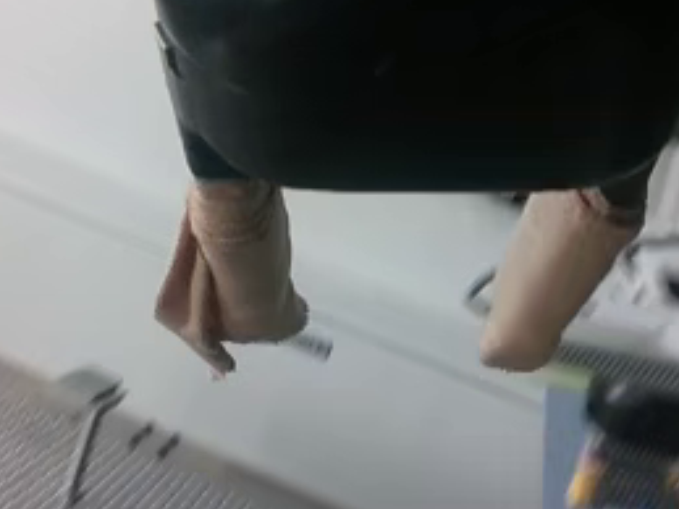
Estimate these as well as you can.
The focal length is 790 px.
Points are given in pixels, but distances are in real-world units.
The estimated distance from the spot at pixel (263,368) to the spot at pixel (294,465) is 16.1 centimeters.
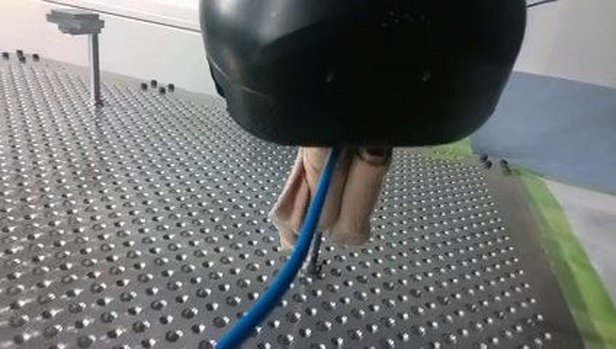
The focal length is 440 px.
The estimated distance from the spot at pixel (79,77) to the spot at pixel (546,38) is 113.9 centimeters.
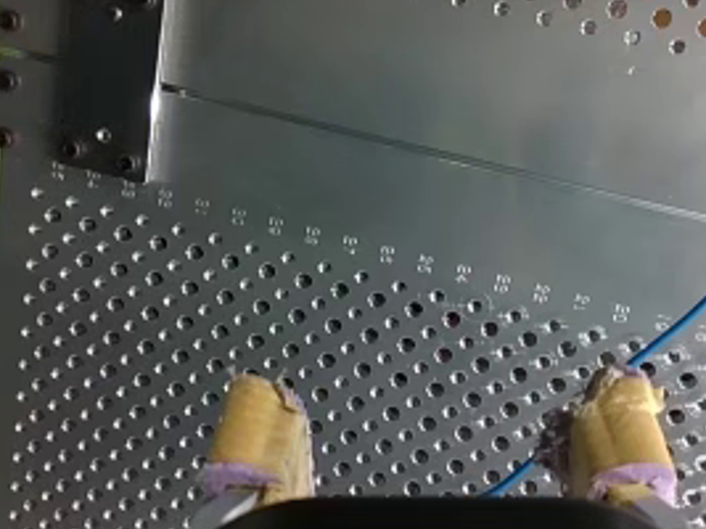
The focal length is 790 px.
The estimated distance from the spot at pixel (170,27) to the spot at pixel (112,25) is 2.8 centimeters.
